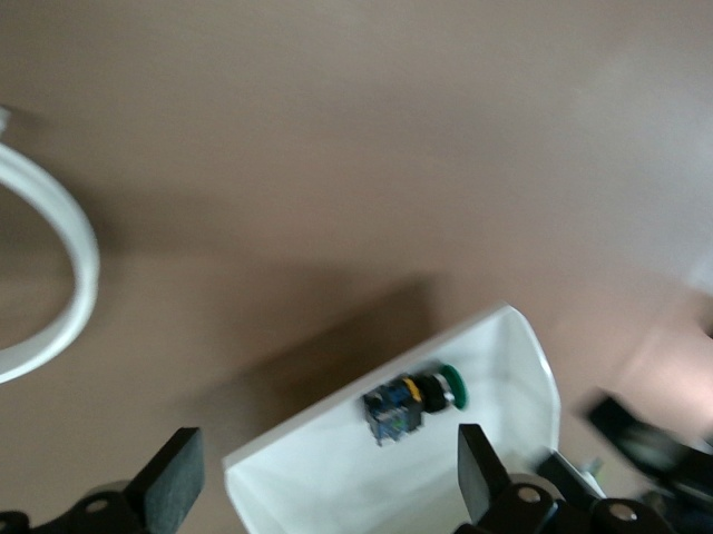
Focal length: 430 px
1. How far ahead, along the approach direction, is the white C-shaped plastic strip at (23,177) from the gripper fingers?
7.1 cm
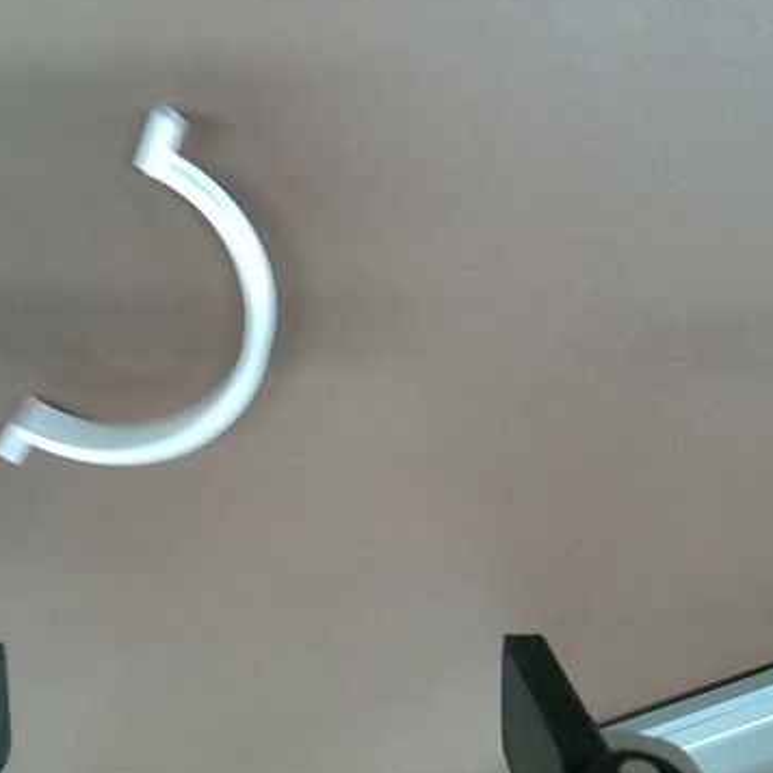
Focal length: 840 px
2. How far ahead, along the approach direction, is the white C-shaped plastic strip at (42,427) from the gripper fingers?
26.4 cm
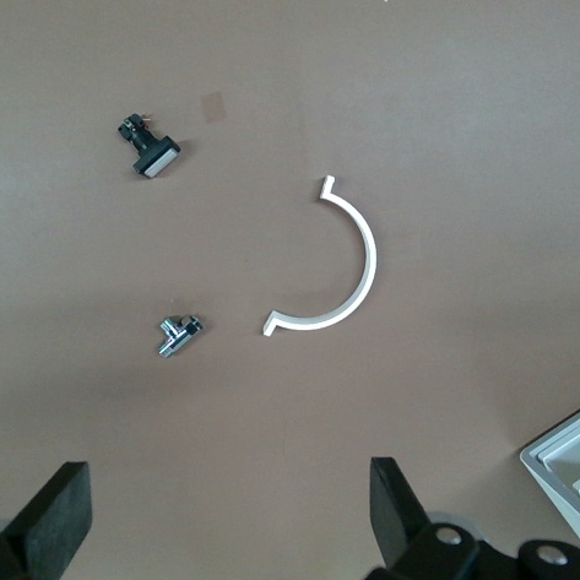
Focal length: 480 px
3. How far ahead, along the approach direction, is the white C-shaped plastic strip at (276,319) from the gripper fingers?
39.1 cm
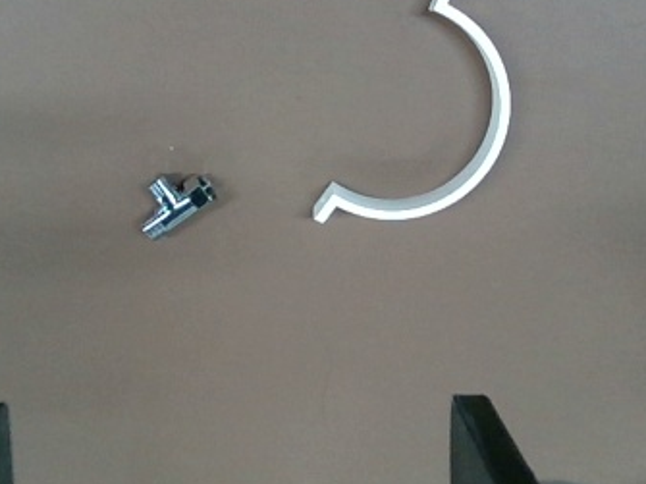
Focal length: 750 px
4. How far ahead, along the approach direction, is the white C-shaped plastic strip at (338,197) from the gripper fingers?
37.6 cm
